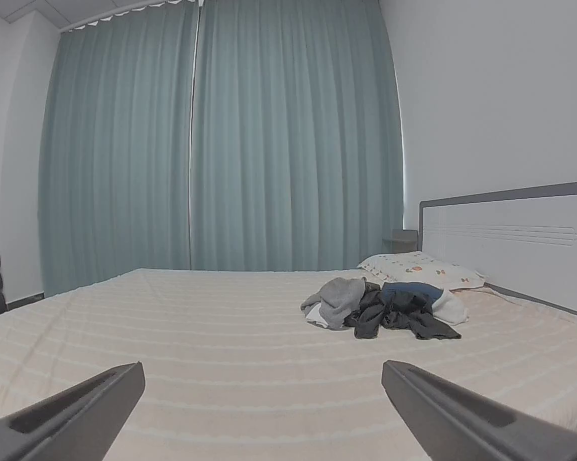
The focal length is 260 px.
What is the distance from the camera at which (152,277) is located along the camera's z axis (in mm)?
1369

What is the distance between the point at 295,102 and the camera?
1954 mm

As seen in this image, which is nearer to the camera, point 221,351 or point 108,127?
point 221,351

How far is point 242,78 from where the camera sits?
75.62 inches

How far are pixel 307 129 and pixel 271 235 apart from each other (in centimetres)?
86.9

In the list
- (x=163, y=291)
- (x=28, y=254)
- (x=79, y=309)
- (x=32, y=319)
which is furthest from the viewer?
(x=28, y=254)

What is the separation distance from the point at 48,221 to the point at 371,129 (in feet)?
9.92

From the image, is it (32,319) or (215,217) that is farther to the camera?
(215,217)

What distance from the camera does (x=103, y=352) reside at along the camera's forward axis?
0.50m

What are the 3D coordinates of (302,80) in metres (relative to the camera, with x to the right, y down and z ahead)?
(0.133, -1.215, 1.953)

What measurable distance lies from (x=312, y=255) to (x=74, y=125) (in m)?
2.46

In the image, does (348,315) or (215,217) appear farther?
(215,217)

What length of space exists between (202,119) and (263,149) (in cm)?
55.9

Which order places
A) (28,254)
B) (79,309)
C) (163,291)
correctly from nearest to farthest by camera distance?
(79,309) → (163,291) → (28,254)

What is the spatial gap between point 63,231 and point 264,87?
7.258ft

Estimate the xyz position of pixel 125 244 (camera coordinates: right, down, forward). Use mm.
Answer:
(-1347, 105, 1903)

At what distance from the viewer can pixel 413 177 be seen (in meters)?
1.88

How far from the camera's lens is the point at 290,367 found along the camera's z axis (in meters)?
0.52

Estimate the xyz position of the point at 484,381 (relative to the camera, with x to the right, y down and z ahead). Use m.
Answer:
(0.405, 0.298, 0.412)

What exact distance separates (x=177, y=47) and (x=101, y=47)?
863mm

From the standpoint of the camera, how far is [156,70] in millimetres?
1875

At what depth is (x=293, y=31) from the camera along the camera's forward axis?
193.7cm

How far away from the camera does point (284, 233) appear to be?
1.97m
